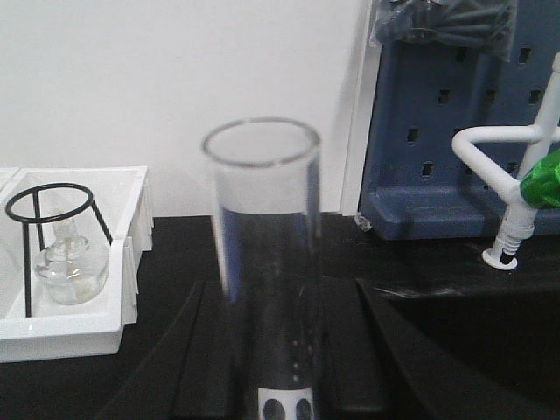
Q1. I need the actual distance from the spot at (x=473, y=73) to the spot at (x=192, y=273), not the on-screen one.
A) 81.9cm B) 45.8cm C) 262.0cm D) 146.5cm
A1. B) 45.8cm

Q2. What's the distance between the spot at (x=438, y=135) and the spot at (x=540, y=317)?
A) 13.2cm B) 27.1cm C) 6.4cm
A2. B) 27.1cm

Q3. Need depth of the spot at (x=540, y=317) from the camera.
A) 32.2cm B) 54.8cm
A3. B) 54.8cm

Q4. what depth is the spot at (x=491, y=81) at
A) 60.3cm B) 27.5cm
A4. A) 60.3cm

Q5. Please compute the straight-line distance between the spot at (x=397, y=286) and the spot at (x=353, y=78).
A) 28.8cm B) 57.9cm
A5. A) 28.8cm

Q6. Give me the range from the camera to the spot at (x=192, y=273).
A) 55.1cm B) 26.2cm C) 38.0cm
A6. A) 55.1cm

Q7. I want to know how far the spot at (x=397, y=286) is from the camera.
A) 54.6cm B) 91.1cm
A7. A) 54.6cm

